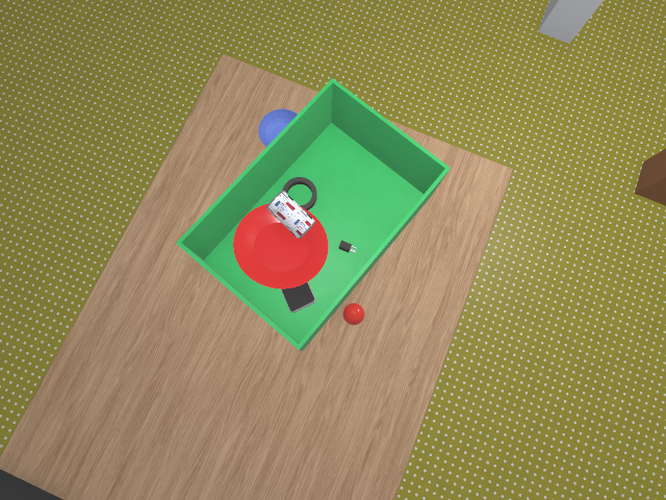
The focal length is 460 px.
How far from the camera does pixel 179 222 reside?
1.361 metres

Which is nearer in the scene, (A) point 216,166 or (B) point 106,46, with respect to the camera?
(A) point 216,166

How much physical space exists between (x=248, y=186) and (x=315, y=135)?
305 millimetres

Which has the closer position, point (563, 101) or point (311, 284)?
point (311, 284)

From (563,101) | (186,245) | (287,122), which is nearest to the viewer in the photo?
(186,245)

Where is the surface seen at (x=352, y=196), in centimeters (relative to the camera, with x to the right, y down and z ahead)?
(5.8, -16.3, 138.8)

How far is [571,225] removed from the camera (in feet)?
7.026

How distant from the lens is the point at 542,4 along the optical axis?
7.905 feet

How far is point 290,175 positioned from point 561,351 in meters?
1.455

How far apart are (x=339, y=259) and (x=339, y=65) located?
1.357 meters

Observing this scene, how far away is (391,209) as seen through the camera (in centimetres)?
138.1

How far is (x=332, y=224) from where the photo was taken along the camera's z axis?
1.367m

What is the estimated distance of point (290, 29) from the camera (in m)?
2.342

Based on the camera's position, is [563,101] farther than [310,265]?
Yes

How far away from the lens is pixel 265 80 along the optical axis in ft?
4.830

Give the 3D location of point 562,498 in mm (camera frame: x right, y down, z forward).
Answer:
(944, 1021, 1879)

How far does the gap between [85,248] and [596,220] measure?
2365mm

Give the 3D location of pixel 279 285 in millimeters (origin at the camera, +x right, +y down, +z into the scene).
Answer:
(-137, 92, 1165)

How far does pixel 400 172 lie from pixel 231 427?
2.867 feet

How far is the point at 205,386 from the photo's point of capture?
1.259m

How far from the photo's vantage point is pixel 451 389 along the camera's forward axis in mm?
1966

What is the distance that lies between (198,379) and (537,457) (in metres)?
1.480

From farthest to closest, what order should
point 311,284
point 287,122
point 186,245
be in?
1. point 287,122
2. point 311,284
3. point 186,245
